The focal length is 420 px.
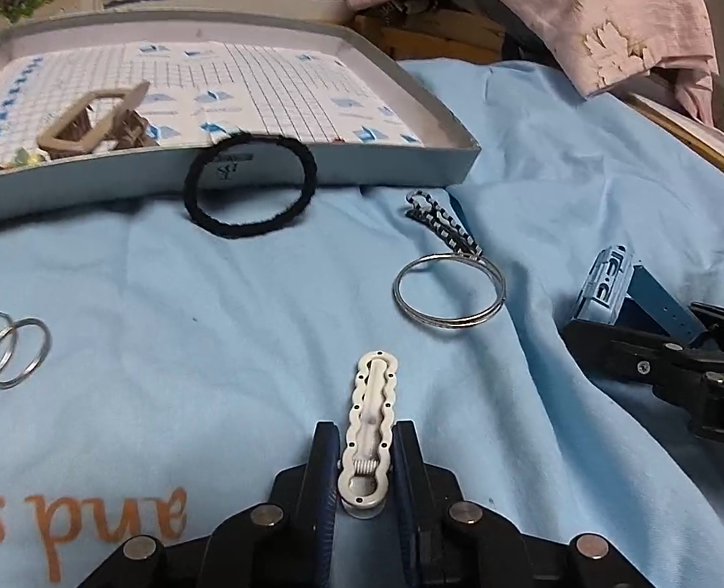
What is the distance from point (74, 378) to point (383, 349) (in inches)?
4.03

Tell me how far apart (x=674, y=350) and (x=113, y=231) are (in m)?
0.228

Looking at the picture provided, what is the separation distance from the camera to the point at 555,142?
28.7 cm

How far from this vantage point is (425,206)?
0.210 metres

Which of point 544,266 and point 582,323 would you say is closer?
point 582,323

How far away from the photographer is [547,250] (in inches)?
7.45

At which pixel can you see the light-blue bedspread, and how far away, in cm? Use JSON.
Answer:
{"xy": [236, 333], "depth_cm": 13.3}

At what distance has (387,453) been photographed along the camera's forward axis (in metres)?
0.104

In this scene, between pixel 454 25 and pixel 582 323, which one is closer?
pixel 582 323

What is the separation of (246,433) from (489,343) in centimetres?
8.9

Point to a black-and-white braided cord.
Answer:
(442, 221)

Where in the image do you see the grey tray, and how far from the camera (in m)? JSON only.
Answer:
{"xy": [168, 177], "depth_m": 0.168}

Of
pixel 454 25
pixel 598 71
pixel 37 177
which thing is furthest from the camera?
pixel 454 25

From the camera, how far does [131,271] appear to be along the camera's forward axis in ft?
0.488

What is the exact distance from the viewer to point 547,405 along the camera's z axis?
5.01 inches

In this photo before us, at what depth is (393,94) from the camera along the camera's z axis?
327 mm

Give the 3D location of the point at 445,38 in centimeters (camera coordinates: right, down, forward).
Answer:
(16.9, -53.2, 73.2)

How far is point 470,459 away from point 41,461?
122 millimetres

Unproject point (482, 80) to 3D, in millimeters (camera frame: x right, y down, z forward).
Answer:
(126, -229, 388)

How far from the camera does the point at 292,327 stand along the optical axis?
139 millimetres
